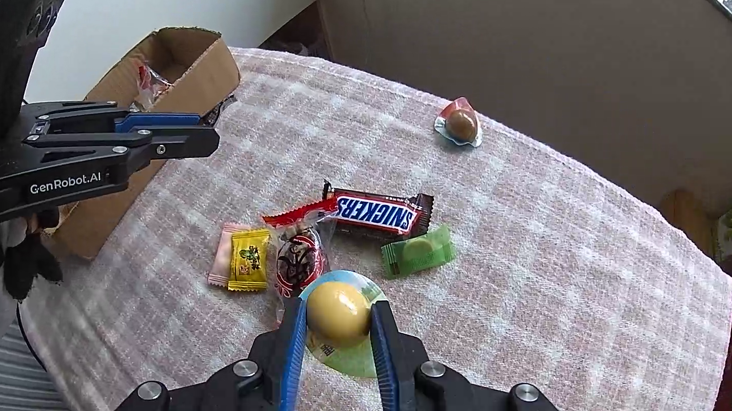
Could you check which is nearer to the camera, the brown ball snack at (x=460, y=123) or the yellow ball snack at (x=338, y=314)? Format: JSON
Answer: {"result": "yellow ball snack"}
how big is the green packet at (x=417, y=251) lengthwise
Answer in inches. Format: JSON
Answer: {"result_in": 1.9}
